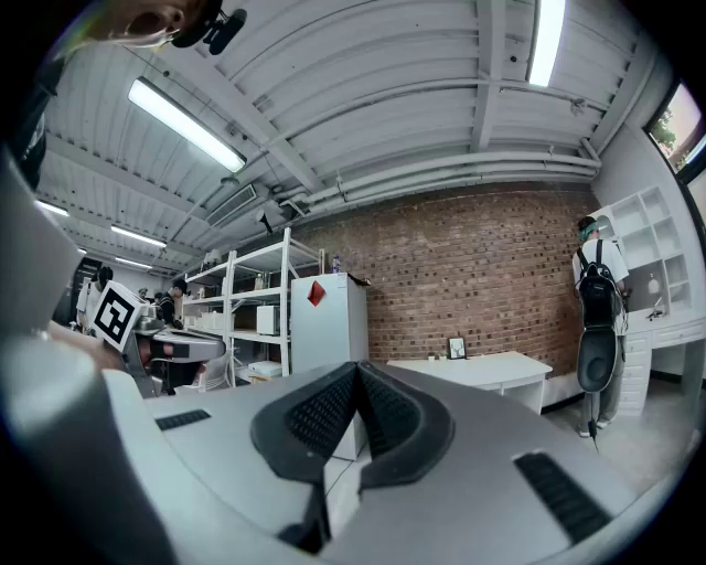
The distance from the camera to pixel (456,159) comes out to 1.2 m.
Pixel (426,274) appears at a camera distance of 1.6 m.
The distance between the lens and pixel (276,337) is 1.3 m.
The camera depth at pixel (405,361) is 1.5 m.
Of pixel (288,132) and pixel (475,231), the more remote from the camera is pixel (475,231).
The z-distance from the camera to pixel (314,238) is 2.2 m.
A straight line from pixel (314,238) to pixel (405,361) would be 1.8 m long.
